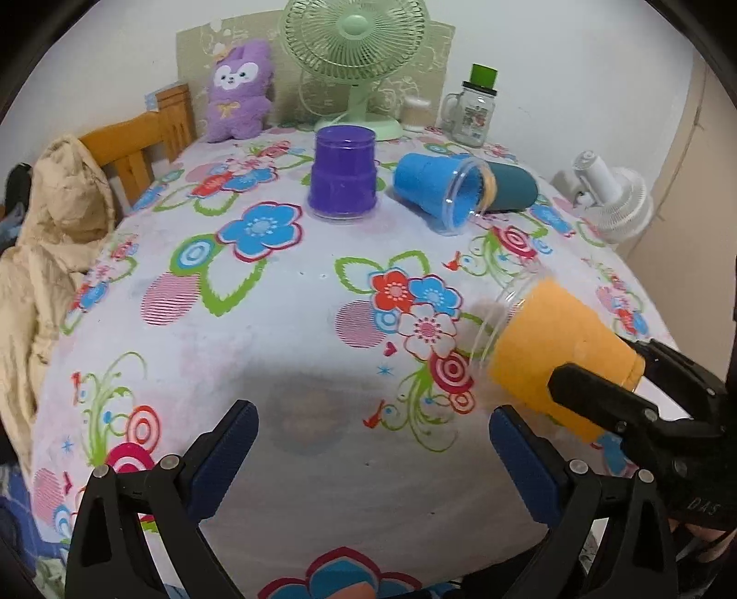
please estimate depth for the flowered tabletop @ (286, 322)
18.1 cm.

distance from the point at (391, 257) to the point at (533, 329)?
13.9 cm.

Guess how far the point at (525, 354) is from the lens.
11.5 cm.

